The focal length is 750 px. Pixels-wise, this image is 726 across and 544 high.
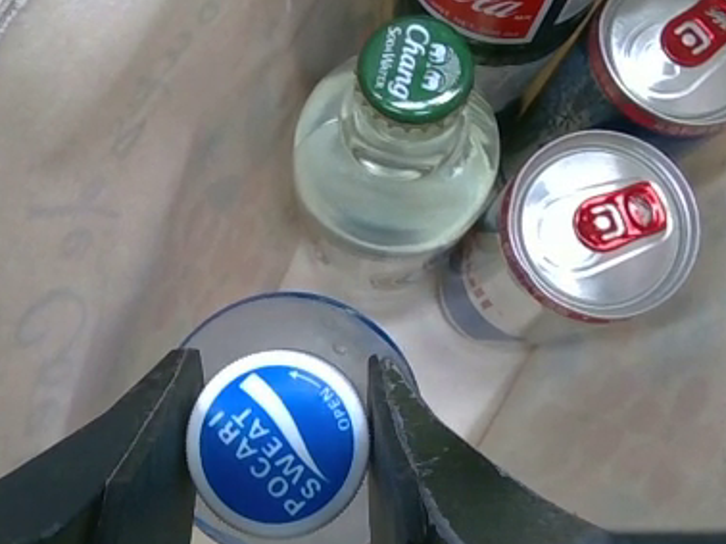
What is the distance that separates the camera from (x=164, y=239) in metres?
0.196

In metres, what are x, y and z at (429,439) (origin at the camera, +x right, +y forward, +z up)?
(0.009, 0.101, -0.022)

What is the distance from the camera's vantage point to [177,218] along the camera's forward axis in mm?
203

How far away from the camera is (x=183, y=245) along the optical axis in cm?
21.8

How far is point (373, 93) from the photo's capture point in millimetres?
169

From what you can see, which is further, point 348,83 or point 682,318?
point 682,318

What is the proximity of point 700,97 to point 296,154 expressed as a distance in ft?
0.377

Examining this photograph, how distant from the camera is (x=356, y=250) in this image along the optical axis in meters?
0.231

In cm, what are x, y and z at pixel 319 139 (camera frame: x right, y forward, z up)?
(-1.2, 21.0, 3.7)

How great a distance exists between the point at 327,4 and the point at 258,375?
0.485ft

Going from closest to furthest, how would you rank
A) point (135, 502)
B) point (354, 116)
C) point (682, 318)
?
point (135, 502), point (354, 116), point (682, 318)

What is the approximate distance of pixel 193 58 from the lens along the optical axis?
168mm

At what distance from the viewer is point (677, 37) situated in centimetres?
21.1

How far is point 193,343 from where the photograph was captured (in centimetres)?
16.1

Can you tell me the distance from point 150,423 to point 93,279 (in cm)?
6.7

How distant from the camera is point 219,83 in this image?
7.59 inches

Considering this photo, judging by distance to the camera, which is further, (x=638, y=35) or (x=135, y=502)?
(x=638, y=35)

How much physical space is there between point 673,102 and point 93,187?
157 mm

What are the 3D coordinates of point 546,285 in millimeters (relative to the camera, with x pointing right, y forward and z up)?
(48, 201, -3)

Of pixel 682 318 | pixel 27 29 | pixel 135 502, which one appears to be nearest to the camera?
pixel 135 502

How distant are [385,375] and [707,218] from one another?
180 mm

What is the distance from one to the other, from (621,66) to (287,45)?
3.77 inches

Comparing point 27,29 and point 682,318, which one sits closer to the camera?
point 27,29
